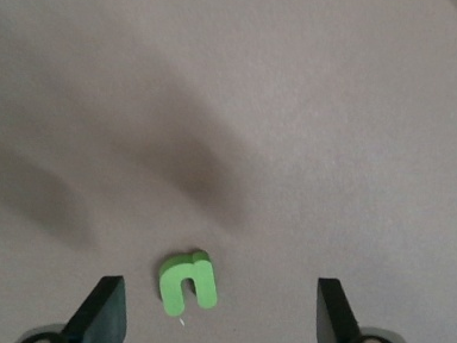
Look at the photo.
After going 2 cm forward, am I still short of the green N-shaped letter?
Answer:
yes
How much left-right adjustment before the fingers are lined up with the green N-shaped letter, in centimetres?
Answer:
1.3 left
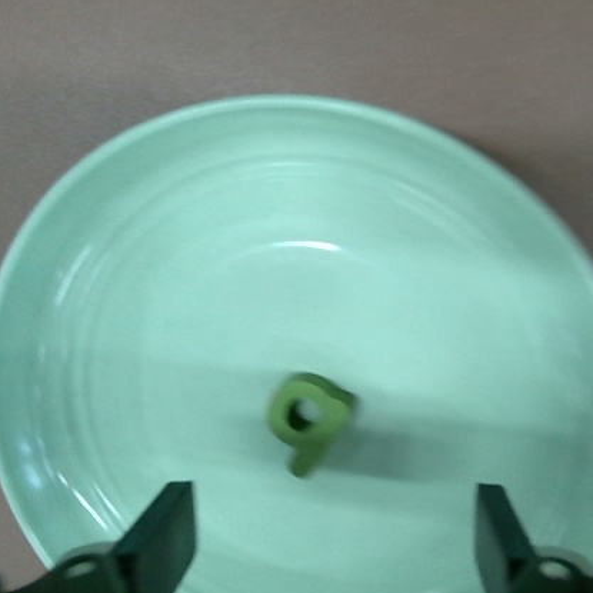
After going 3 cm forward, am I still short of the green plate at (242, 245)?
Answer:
no
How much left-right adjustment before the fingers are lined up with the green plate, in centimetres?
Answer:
2.9 left
